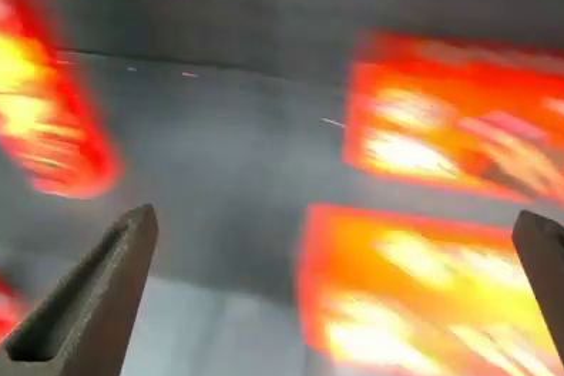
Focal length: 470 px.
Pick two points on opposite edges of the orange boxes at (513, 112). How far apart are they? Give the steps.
True span ~ 11.3 cm
Endpoints: (501, 196), (523, 51)
Span in pixels = sqrt((523 - 501)**2 + (196 - 51)**2) = 147 px
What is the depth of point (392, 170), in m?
0.39
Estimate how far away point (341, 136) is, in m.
0.43
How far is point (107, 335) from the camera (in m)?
0.09
